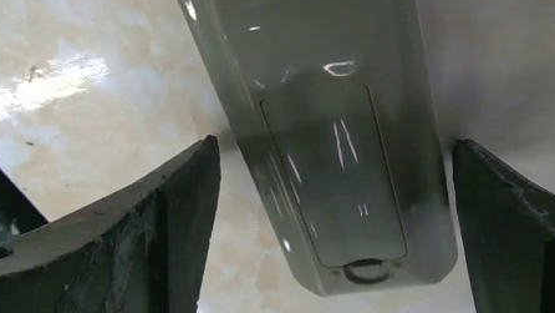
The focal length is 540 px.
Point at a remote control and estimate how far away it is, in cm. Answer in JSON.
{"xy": [300, 25], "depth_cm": 10.8}
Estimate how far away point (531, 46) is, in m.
0.13
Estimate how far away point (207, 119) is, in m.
0.15
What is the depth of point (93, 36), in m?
0.14
